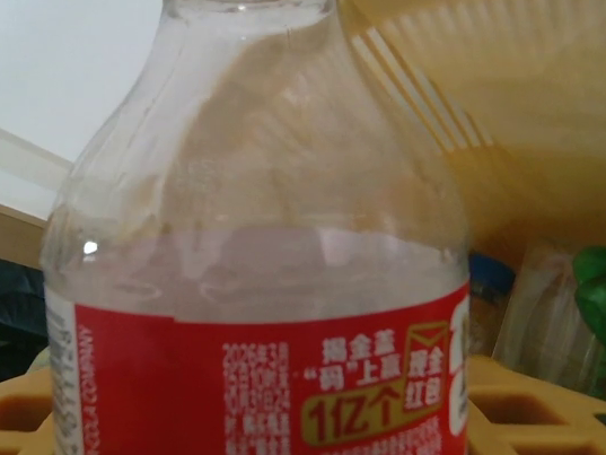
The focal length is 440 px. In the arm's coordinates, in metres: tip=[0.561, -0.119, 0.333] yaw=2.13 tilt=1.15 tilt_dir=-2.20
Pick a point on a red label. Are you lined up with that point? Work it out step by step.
Red label: pixel (264, 387)
Going straight down, the gripper lands at: (263, 364)
Offset right in the picture ≈ 0.027 m
Offset up in the picture ≈ -0.011 m
Picture right, in the arm's axes = (cos(yaw), sin(yaw)) = (cos(2.13), sin(2.13)) = (-0.531, 0.848)
Picture up, in the arm's axes = (-sin(yaw), cos(yaw)) = (-0.848, -0.531)
Move = offset right × picture right + offset up × picture up = 0.027 × (-0.531, 0.848) + (-0.011) × (-0.848, -0.531) = (-0.005, 0.029) m
Target = tip + move = (0.561, -0.119) + (-0.005, 0.029) = (0.556, -0.090) m
Length of the move = √((-0.005)² + 0.029²) = 0.029 m
Lined up (within 0.02 m)? 0.029 ≥ 0.02, so no
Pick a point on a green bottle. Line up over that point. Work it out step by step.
Green bottle: pixel (605, 297)
Going straight down, the gripper lands at: (263, 364)
Offset right in the picture ≈ 0.062 m
Offset up in the picture ≈ 0.040 m
Picture right, in the arm's axes = (cos(yaw), sin(yaw)) = (cos(2.13), sin(2.13)) = (-0.531, 0.848)
Picture up, in the arm's axes = (-sin(yaw), cos(yaw)) = (-0.848, -0.531)
Move = offset right × picture right + offset up × picture up = 0.062 × (-0.531, 0.848) + 0.040 × (-0.848, -0.531) = (-0.067, 0.031) m
Target = tip + move = (0.561, -0.119) + (-0.067, 0.031) = (0.494, -0.088) m
Length of the move = √((-0.067)² + 0.031²) = 0.074 m
Lined up to begin with (within 0.02 m)? 0.074 ≥ 0.02, so no
